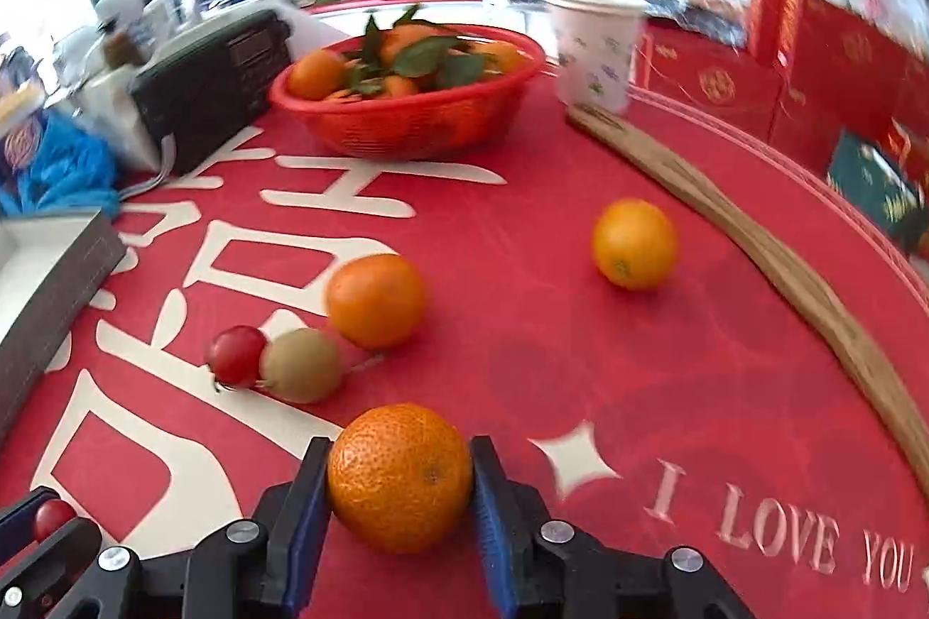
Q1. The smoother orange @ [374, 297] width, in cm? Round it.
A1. 3 centimeters.

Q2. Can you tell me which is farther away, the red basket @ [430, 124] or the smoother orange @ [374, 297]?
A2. The red basket.

